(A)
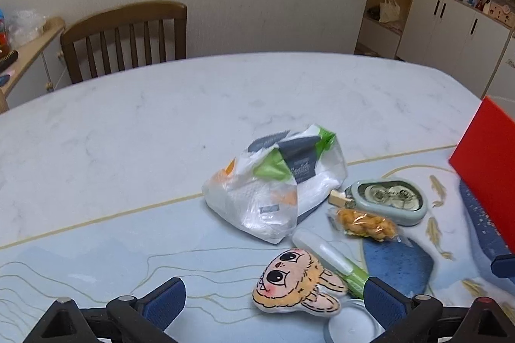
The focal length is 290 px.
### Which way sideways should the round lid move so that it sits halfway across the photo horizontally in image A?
Left.

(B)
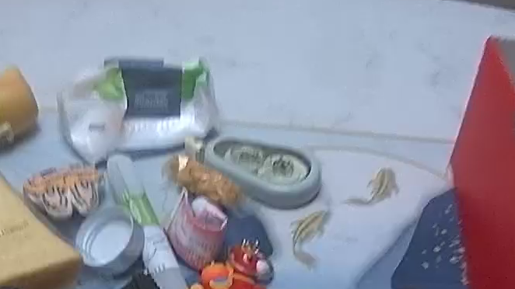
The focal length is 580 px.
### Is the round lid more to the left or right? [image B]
Left.

